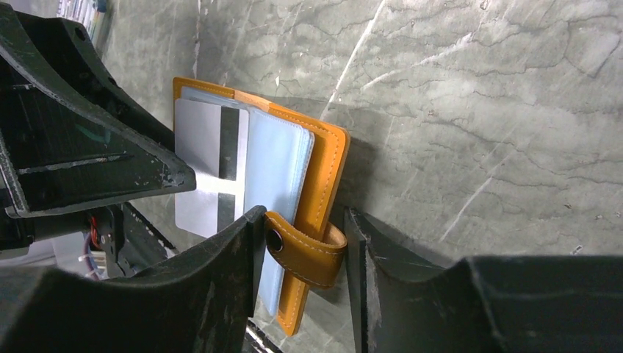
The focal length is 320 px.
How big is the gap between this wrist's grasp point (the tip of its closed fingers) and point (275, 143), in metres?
0.037

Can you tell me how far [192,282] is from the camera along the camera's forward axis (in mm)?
65

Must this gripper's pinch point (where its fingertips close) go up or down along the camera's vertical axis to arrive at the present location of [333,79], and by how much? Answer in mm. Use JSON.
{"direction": "up", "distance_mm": 63}

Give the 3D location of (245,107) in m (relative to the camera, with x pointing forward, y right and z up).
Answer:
(0.176, -0.040, 0.037)

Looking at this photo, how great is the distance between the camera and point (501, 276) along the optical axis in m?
0.033

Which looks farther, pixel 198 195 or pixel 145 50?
pixel 145 50

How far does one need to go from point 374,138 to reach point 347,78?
3.0 cm

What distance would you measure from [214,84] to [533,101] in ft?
0.546

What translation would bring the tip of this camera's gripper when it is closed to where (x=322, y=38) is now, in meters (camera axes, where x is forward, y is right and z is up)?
(0.001, 0.008, 0.083)

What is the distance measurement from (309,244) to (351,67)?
3.13 inches

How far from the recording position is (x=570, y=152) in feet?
0.318

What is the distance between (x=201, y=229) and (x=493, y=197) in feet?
0.562

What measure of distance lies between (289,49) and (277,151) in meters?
0.055

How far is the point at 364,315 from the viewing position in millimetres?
86

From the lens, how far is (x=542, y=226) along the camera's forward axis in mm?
104

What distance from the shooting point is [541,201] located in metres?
0.103

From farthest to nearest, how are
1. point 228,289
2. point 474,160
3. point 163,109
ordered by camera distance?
point 163,109 > point 474,160 > point 228,289

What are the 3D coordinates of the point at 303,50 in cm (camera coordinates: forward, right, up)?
(15.9, -0.7, 6.2)

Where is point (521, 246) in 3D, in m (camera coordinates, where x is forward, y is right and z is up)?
(0.109, 0.070, -0.025)

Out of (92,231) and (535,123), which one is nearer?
(535,123)

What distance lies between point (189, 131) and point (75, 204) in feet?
0.233

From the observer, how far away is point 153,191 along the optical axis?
0.585 feet

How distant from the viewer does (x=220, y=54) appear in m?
0.202

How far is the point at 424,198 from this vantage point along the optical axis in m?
0.129

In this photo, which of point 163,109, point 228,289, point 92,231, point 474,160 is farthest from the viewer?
point 92,231

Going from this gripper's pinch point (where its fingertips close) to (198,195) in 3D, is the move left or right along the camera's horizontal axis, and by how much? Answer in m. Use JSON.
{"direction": "left", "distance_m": 0.069}

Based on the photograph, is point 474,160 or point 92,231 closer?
point 474,160
